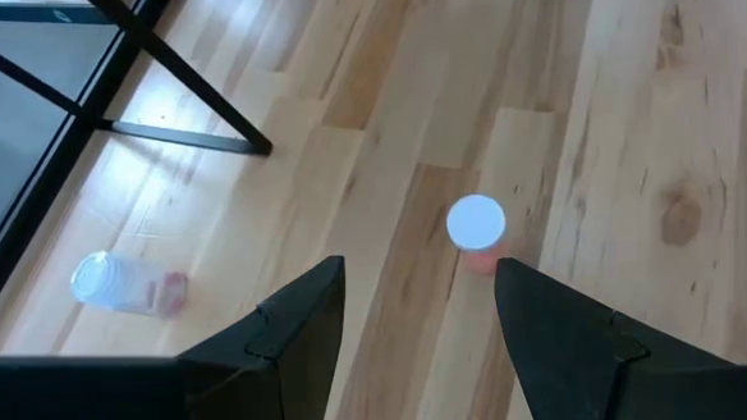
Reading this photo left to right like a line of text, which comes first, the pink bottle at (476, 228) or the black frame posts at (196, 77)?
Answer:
the black frame posts
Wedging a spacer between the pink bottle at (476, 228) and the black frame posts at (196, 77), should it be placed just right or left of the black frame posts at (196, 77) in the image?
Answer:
right
